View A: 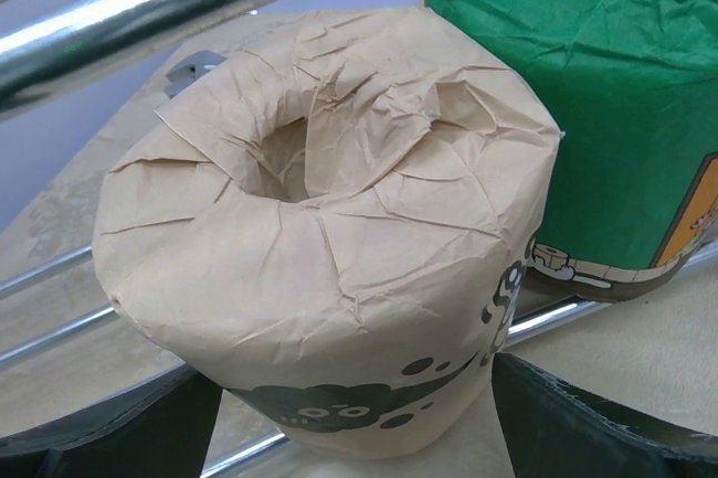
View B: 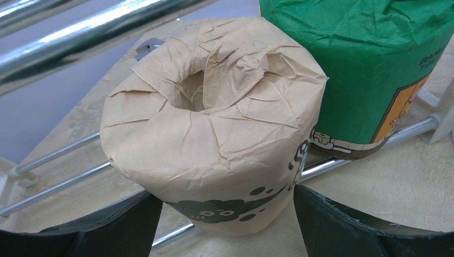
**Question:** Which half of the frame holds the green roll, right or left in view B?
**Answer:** Right

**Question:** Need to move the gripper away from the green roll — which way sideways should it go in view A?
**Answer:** Left

